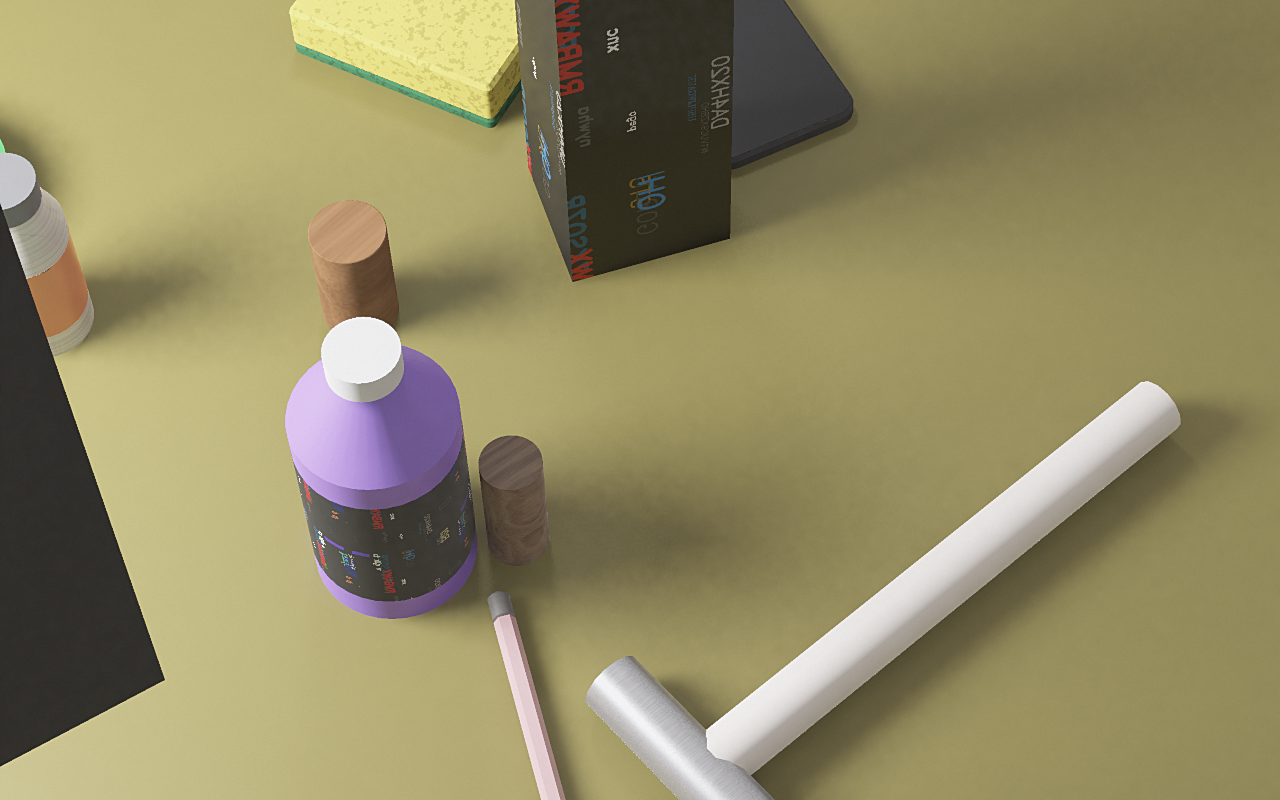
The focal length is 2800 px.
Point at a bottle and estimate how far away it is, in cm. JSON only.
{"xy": [383, 473], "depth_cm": 106.9}
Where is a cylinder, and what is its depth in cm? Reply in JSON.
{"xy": [353, 263], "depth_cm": 118.5}
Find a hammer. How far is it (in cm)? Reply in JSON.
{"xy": [877, 621], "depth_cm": 112.4}
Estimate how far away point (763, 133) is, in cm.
128.2
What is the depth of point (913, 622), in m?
1.128
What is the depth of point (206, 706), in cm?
113.7
